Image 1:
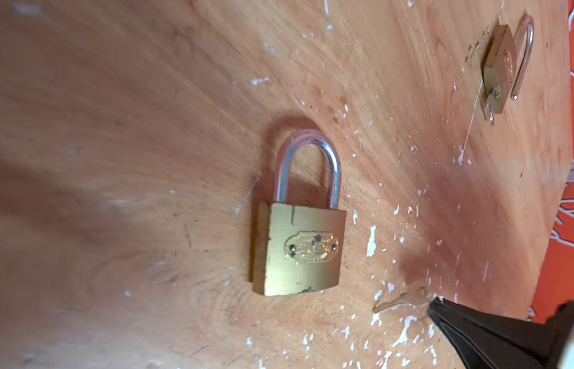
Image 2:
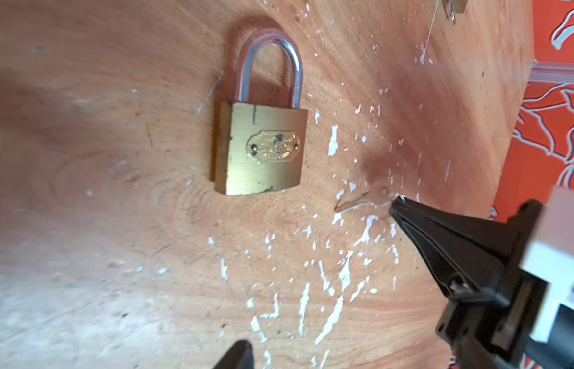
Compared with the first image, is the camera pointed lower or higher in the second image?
Lower.
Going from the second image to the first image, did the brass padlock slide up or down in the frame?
Down.
